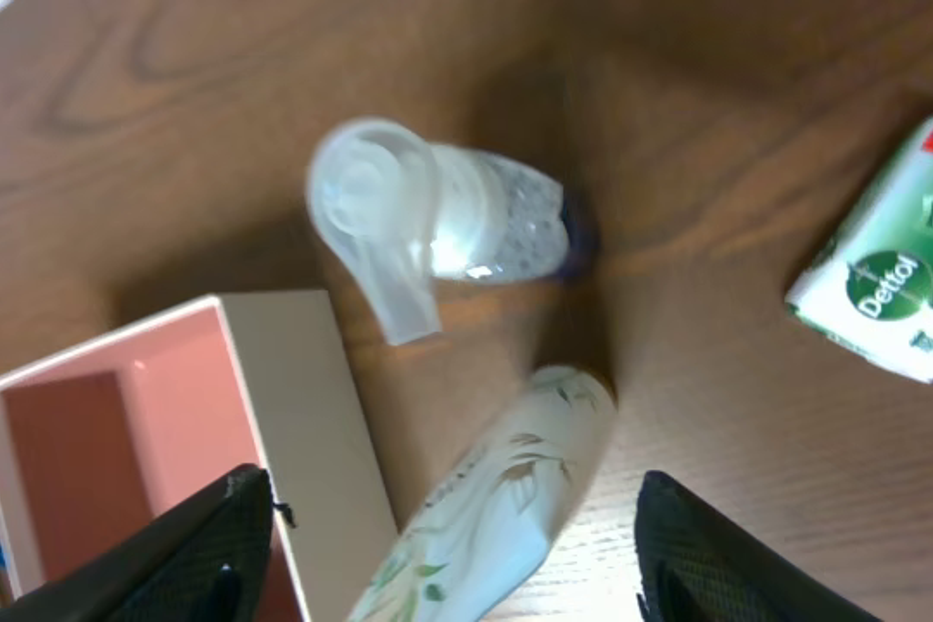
If the camera wanted to lean toward the soap box at (213,389), which way would it lean, right or left?
[A] left [B] right
Answer: [A] left
Knock the bottle at (427,209) into the green packet at (895,292): which way does the green packet at (895,292) go on camera, right or left?
[A] right [B] left
Answer: [A] right
If the arm carries something sideways from the green packet at (895,292) to the bottle at (427,209), which direction does it move across the picture, right or left?
[A] right [B] left
Answer: [B] left
Panning which way, left or right, would bring the soap box at (213,389) through the centre of the view before it exits?
[A] right [B] left
Answer: [B] left
